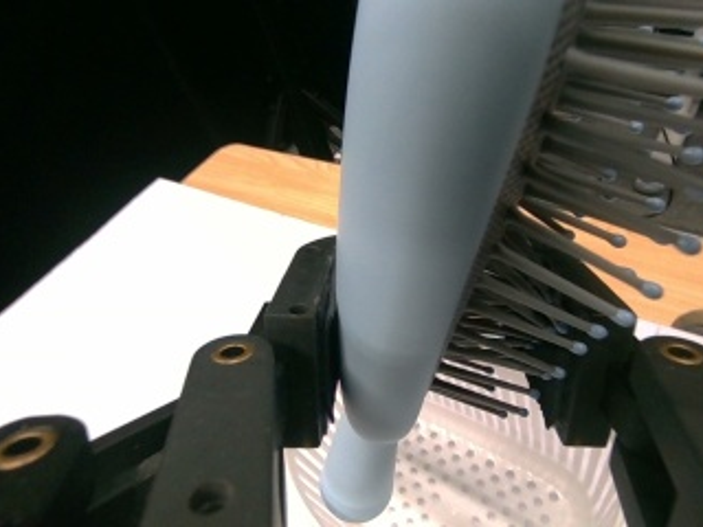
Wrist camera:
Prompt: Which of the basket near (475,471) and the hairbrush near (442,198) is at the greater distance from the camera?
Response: the basket

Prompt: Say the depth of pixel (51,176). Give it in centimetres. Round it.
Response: 109cm

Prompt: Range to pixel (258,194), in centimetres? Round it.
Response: 52cm

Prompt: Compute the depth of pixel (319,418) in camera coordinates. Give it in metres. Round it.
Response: 0.08m

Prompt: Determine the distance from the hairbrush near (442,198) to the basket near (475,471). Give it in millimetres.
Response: 233mm

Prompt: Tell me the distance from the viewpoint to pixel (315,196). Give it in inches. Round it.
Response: 19in

